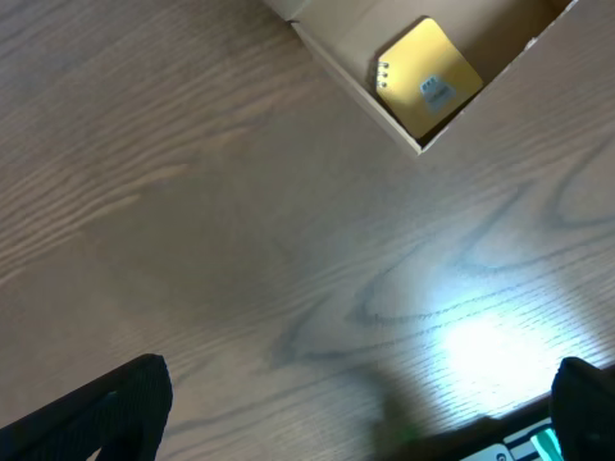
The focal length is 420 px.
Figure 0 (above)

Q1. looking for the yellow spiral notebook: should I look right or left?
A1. Right.

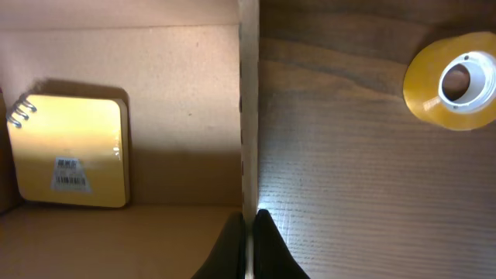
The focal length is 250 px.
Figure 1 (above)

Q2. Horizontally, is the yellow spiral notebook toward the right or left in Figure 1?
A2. Left.

